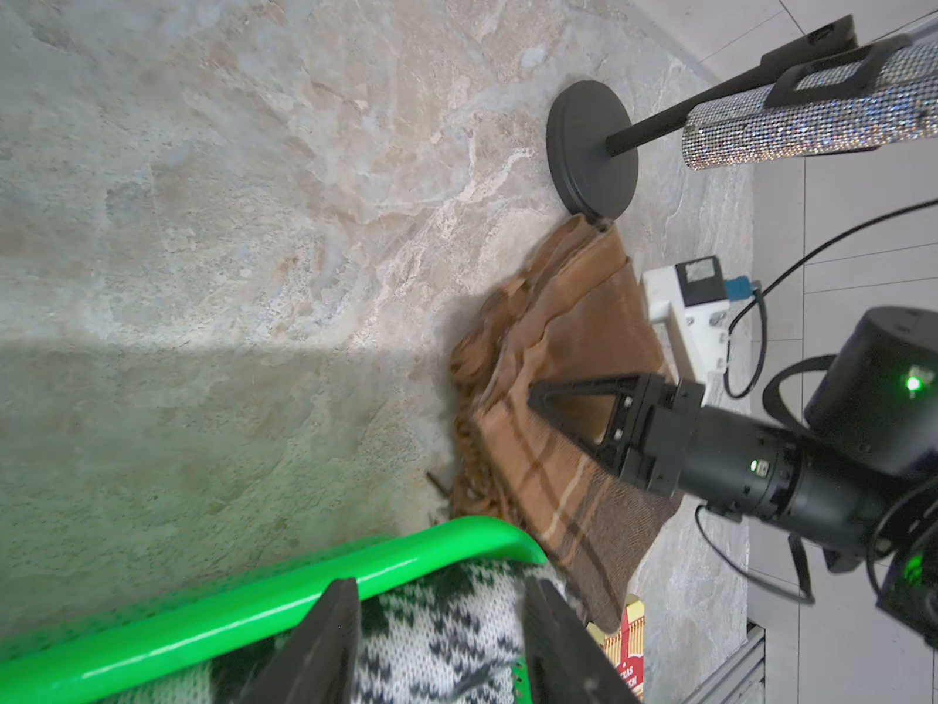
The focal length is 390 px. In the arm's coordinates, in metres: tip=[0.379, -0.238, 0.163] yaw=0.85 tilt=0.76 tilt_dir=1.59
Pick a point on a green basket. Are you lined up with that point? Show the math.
Green basket: at (90, 658)
Spot straight below the gripper: (297, 464)
Gap right in the image ≈ -0.073 m
Gap up in the image ≈ -0.021 m
Image right, in the arm's axes = (cos(yaw), sin(yaw)) = (cos(0.85), sin(0.85)) = (0.660, 0.751)
Image up, in the arm's axes = (-sin(yaw), cos(yaw)) = (-0.751, 0.660)
Move = gap right · image right + gap up · image up = -0.073 · (0.660, 0.751) + (-0.021) · (-0.751, 0.660) = (-0.032, -0.069) m
New position = tip + move = (0.379, -0.238) + (-0.032, -0.069) = (0.347, -0.307) m
Distance to move = √((-0.032)² + (-0.069)²) = 0.076 m
Lined up (within 0.02 m)? 0.076 ≥ 0.02, so no
